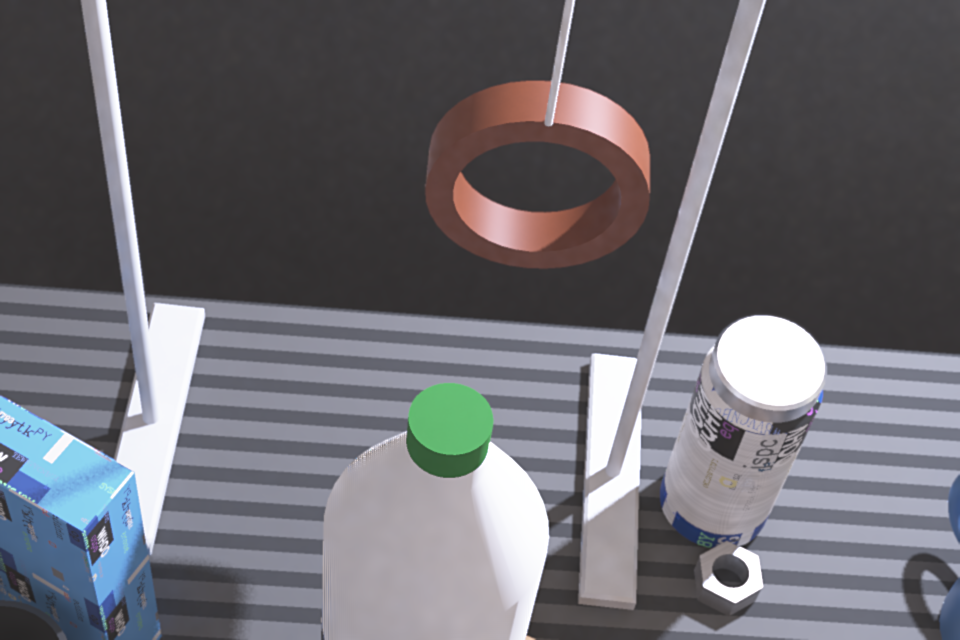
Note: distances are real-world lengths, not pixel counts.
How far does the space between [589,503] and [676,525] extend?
0.05m

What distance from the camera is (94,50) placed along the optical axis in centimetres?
67.7

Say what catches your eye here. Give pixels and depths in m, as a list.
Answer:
- jar (742, 430): 0.807 m

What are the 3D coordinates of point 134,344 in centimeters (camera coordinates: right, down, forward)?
(-18.0, 1.3, 84.8)

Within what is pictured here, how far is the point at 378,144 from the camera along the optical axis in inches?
47.48

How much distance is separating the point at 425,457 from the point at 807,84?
660 millimetres

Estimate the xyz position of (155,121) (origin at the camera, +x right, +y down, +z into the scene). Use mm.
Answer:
(-237, -145, 1193)

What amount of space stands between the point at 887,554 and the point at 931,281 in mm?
457

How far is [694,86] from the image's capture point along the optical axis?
1.15 meters

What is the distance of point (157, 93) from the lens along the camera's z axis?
1.17m

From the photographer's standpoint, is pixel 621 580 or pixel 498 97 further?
pixel 621 580

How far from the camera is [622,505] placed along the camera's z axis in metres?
0.91

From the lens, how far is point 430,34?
1.11 metres

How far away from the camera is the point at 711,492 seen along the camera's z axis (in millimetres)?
859

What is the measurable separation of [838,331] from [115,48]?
2.097ft

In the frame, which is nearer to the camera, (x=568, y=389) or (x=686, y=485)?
(x=686, y=485)

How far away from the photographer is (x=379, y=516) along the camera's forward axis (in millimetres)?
601

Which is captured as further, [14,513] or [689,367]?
[689,367]
